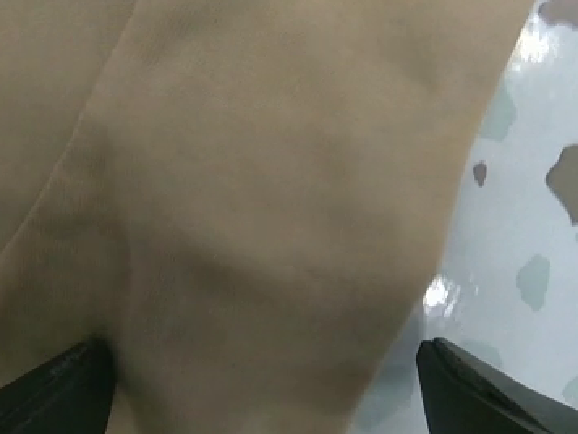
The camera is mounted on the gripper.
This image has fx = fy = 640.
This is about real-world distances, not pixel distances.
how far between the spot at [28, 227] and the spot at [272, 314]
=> Estimated: 0.055 meters.
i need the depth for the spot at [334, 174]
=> Roughly 0.134 meters from the viewpoint.
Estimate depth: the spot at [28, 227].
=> 0.133 meters from the camera.
